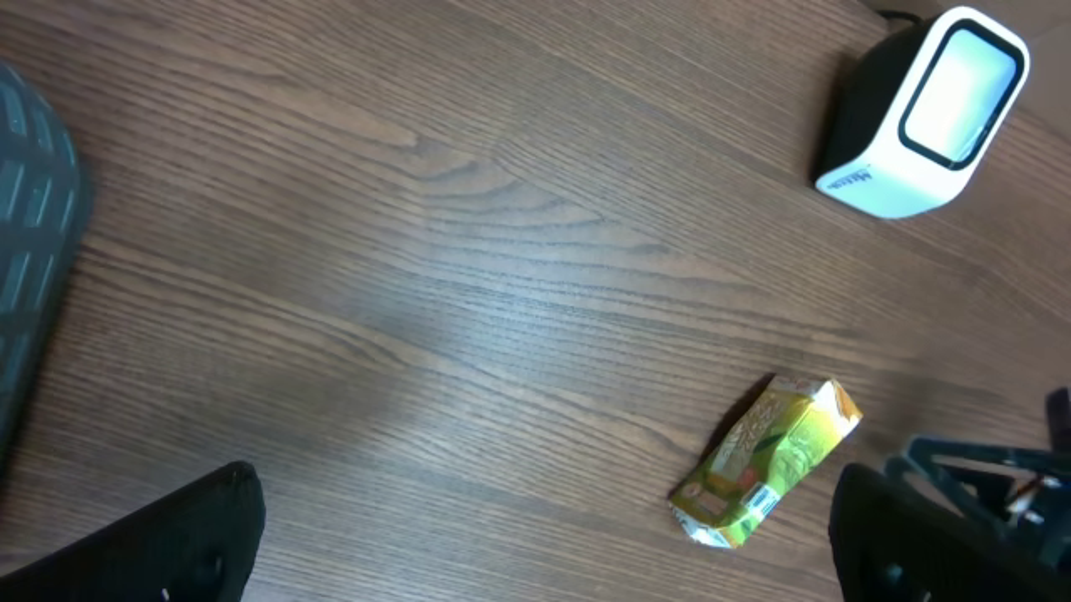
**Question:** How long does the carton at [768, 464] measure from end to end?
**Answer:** 5.5 in.

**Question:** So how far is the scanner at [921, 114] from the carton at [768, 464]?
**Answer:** 10.2 in.

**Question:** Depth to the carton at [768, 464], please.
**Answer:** 13.4 in.

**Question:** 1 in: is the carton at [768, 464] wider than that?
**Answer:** Yes.

